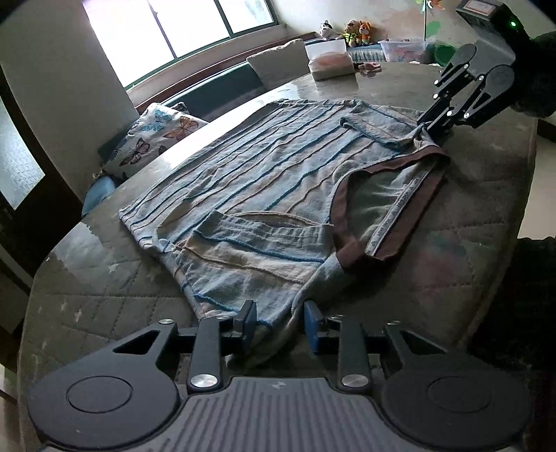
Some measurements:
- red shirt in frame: NO
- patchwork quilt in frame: NO
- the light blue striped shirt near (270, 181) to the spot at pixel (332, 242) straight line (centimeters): 13.7
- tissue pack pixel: (332, 64)
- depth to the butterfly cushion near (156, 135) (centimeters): 135.1
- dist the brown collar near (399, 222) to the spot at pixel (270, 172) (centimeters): 17.7
